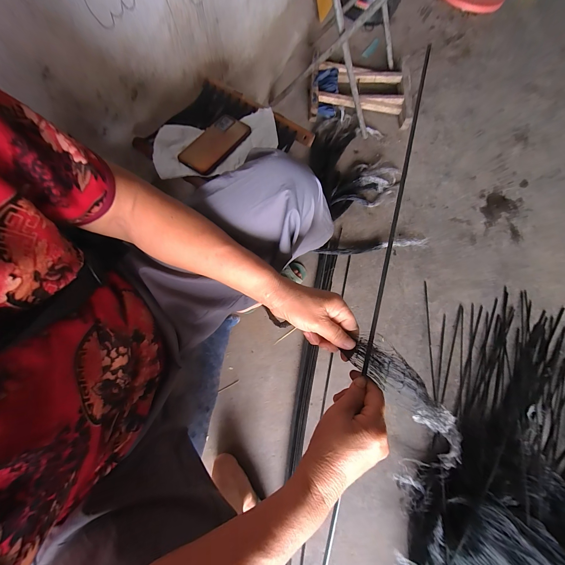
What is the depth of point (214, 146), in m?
0.534
